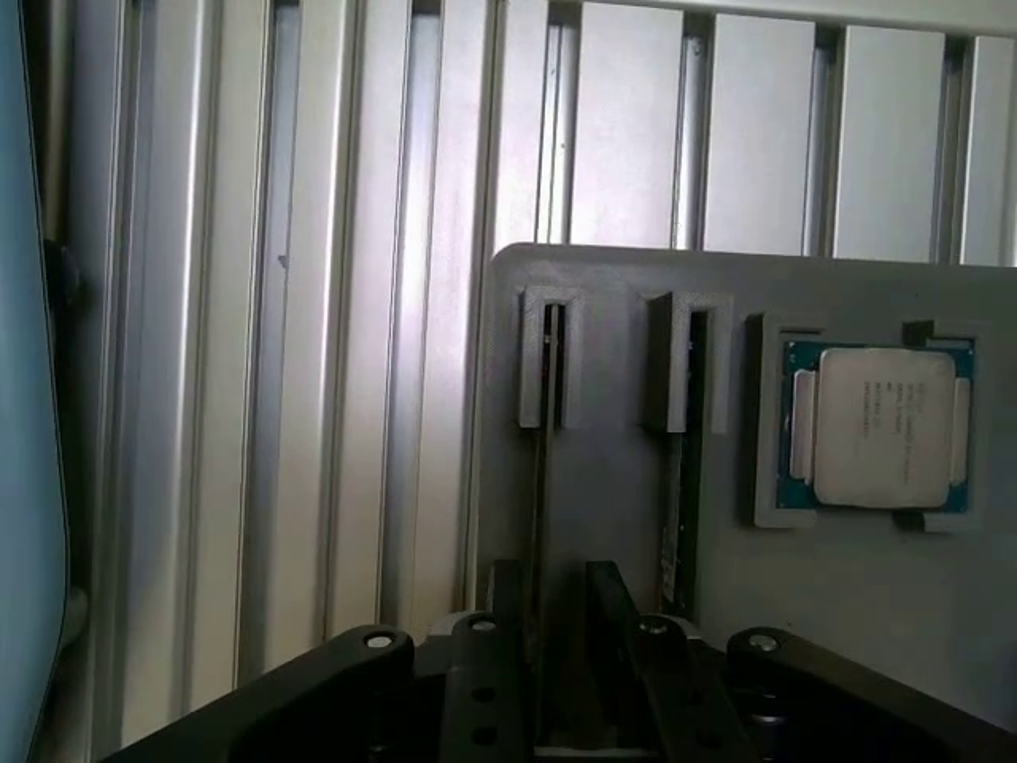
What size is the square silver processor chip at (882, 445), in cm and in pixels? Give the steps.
Physical size ≈ 4.3 cm
Opposite edges: (879, 508), (887, 348)
Size in the image = √((887 - 879)² + (508 - 348)²) = 160 px
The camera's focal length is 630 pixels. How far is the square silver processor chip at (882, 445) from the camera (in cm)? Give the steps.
Distance from the camera = focal length · physical size / size in the image = 630 · 4.3 / 160 = 16.9 cm
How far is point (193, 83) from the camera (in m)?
0.177
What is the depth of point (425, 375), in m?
0.182
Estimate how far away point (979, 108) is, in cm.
18.7
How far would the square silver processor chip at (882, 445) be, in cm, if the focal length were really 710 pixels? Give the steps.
Distance from the camera = focal length · physical size / size in the image = 710 · 4.3 / 160 = 19.1 cm
